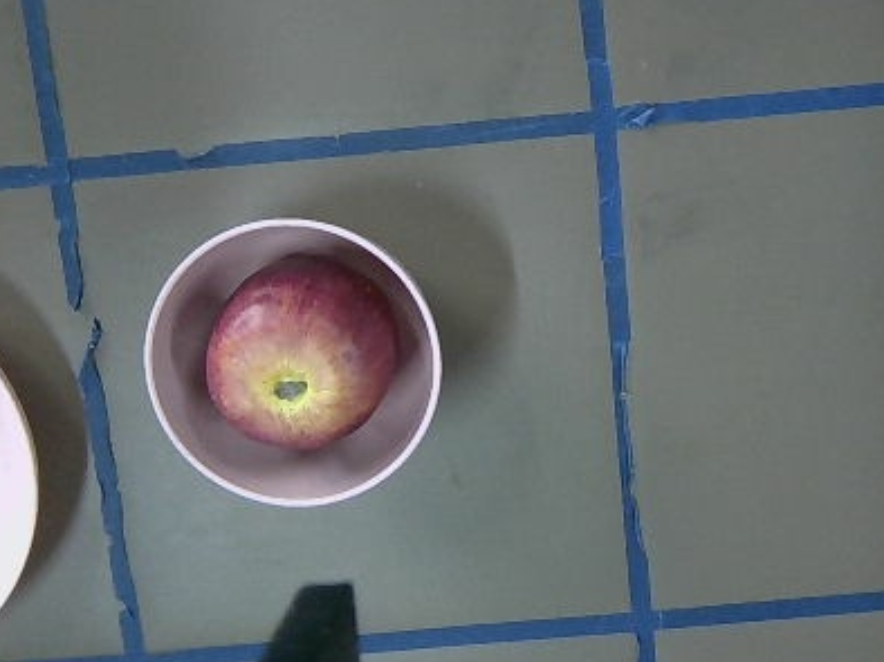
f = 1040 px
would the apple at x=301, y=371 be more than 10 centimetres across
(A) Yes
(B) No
B
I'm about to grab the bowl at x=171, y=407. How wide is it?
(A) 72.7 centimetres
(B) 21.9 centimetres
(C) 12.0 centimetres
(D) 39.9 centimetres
C
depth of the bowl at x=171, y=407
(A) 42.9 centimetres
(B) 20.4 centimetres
A
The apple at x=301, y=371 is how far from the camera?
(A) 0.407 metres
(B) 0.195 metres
A
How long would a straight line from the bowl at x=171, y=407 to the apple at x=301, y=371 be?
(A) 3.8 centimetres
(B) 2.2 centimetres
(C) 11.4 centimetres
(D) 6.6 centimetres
D
